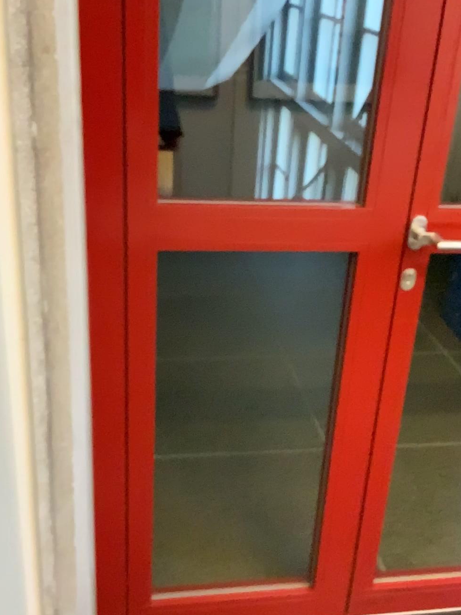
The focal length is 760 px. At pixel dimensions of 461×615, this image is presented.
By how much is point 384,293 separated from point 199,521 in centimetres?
105

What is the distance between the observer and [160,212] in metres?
1.44

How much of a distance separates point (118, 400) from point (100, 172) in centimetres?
49

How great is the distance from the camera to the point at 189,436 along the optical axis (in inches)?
105

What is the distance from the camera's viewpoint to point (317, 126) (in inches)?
166

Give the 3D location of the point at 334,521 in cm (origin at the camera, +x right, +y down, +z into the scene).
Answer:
(25, 51, 181)

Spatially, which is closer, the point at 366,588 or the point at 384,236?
the point at 384,236

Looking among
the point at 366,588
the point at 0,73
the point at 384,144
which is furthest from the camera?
the point at 366,588

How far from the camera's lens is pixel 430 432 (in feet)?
9.11

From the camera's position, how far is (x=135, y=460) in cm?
171

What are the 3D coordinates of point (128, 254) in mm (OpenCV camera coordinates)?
(-194, -101, 1457)

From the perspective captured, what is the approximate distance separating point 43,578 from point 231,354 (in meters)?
1.66

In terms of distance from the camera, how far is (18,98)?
4.12 ft

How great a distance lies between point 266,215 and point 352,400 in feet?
1.55

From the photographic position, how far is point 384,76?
139cm

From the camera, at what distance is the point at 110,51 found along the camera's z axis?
4.25ft

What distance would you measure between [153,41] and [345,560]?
4.18ft

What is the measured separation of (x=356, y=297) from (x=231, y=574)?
0.93 metres

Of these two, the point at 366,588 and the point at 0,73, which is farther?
the point at 366,588

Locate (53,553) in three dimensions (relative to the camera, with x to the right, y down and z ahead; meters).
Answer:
(-0.38, 0.53, 1.66)

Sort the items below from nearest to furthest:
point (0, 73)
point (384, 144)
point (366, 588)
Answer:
point (0, 73), point (384, 144), point (366, 588)

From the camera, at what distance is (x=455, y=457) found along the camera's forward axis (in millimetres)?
2632
